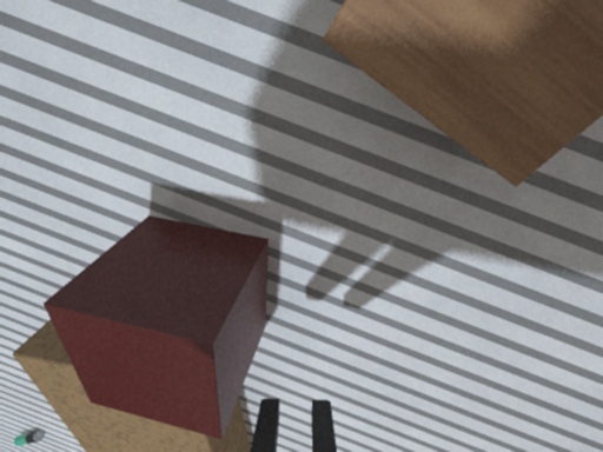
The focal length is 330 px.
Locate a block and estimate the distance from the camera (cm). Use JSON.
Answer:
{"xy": [485, 70], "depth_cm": 7.2}

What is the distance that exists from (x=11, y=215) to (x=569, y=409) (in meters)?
0.30

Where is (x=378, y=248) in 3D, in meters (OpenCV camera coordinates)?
(0.033, 0.010, 0.139)

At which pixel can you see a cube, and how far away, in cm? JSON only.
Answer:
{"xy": [167, 323], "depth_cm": 10.5}

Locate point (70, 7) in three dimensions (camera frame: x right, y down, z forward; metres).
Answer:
(-0.080, -0.076, 0.114)

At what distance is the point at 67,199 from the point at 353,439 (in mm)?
225

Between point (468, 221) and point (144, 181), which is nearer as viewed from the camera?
point (468, 221)

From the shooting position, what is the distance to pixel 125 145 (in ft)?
0.46

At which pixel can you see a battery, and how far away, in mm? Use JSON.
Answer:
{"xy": [28, 438], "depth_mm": 331}

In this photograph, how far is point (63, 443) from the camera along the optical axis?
1.130ft

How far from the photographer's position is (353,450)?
22.9 cm

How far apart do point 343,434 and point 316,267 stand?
141 millimetres

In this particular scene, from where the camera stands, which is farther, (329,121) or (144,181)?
(144,181)

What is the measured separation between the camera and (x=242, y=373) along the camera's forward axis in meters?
0.14

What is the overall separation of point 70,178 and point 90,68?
56mm

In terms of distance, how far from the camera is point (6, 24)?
122mm

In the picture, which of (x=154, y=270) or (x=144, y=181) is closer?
(x=154, y=270)

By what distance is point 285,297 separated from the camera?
0.17 meters

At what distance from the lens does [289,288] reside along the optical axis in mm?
162

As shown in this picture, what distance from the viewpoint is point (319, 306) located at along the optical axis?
164 millimetres
